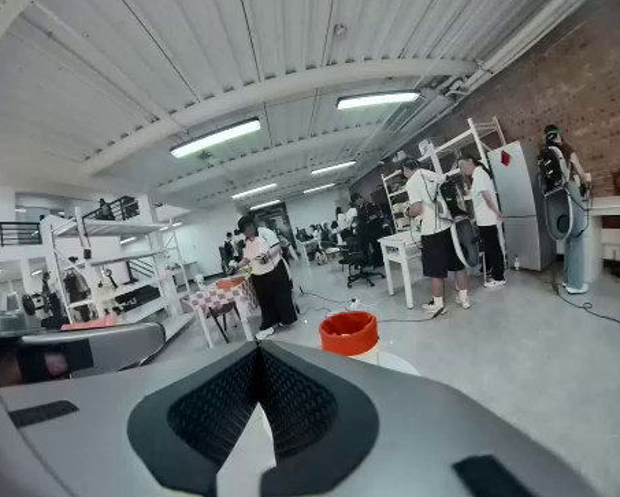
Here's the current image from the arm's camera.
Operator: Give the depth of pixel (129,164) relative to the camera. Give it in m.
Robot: 2.143 m
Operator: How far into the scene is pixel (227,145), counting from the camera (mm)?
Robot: 2983 mm
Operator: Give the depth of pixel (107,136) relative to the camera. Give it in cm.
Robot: 143.9 cm
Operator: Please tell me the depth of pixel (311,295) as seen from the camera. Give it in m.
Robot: 3.448 m
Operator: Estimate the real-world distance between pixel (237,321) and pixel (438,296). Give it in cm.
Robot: 259.9 cm
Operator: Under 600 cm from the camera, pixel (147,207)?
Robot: Yes
